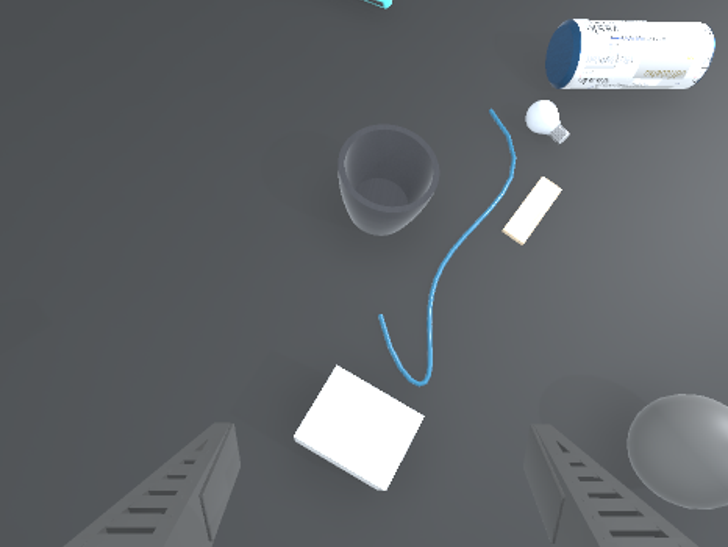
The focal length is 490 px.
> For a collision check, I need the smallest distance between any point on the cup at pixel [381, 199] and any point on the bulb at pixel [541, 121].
0.12 meters
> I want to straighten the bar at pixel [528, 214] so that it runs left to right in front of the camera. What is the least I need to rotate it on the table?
53°
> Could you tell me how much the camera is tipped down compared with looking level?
66°
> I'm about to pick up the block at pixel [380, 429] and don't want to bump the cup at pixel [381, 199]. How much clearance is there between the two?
0.11 meters
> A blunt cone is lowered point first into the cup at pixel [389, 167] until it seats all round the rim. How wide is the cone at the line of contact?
0.06 meters
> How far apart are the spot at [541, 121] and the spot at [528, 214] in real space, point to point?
0.08 meters
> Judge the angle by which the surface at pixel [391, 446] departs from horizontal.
0°
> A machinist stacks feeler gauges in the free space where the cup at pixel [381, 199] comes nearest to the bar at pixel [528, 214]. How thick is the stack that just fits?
0.07 meters
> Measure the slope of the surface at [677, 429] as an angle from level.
50°
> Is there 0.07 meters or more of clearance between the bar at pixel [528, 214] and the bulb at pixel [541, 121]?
No
